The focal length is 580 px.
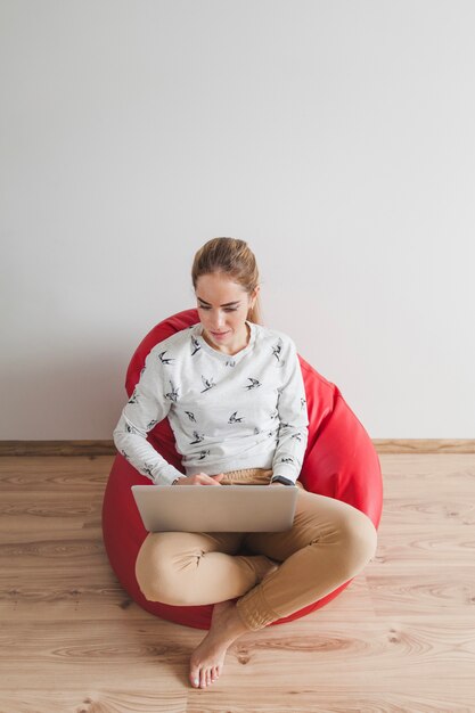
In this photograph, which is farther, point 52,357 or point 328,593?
point 52,357

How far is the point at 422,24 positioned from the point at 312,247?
31.3 inches

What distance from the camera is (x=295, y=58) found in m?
1.92

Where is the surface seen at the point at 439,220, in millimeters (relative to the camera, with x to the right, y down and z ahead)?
(739, -499, 2145)

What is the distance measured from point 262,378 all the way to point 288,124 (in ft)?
3.01

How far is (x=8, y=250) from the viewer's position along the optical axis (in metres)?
2.13

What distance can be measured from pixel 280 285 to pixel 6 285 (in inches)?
40.4

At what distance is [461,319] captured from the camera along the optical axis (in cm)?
230

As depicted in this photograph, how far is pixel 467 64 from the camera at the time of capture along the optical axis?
6.41 ft

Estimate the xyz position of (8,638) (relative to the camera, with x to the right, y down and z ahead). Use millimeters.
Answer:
(-620, 763, 1583)

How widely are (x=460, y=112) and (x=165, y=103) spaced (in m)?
1.01

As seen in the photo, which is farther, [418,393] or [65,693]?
[418,393]

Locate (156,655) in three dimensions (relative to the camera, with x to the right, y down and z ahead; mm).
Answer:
(-214, 790, 1545)

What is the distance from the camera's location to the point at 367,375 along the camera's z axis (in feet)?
7.77

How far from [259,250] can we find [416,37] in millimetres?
860

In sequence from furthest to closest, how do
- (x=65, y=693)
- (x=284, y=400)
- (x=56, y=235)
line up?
(x=56, y=235) → (x=284, y=400) → (x=65, y=693)

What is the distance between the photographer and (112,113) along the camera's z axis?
6.47 feet

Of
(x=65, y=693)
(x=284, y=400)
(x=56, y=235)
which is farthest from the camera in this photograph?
(x=56, y=235)

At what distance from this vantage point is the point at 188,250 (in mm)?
2141

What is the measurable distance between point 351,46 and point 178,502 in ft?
5.10

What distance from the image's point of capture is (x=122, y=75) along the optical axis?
1.93 metres

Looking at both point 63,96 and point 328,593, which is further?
point 63,96

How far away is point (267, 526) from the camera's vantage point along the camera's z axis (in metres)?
1.46
